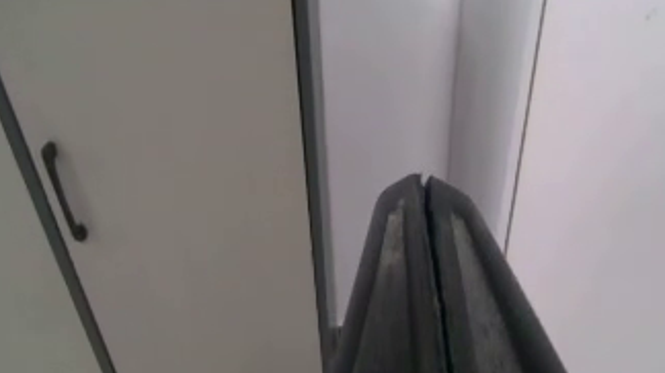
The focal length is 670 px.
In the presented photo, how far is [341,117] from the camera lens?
872 mm

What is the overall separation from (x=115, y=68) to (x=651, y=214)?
50.8 centimetres

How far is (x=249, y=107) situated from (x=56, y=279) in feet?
0.924

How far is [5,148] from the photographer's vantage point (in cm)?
59.5

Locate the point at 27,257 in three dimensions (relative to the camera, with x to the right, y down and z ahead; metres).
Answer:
(-0.293, 0.069, 0.664)

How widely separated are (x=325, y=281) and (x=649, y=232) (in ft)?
1.087

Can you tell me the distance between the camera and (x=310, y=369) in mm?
766

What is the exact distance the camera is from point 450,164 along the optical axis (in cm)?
88.3

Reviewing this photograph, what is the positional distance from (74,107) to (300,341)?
33.8cm

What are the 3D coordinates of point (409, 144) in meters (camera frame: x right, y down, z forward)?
(0.103, -0.054, 0.896)

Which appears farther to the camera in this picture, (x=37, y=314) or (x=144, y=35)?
(x=37, y=314)

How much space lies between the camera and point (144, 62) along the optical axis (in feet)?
1.801

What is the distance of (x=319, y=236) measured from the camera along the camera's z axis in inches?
25.89

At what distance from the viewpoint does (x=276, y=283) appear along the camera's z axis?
68.9 cm

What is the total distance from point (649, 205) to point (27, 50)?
22.34 inches

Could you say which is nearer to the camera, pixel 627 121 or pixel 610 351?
pixel 627 121

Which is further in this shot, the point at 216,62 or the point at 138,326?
the point at 138,326

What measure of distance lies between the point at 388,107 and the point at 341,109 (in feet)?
0.197

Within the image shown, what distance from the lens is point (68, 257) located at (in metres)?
0.665

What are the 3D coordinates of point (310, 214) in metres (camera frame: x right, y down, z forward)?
(-0.019, 0.027, 0.641)

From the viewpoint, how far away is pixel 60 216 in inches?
25.08
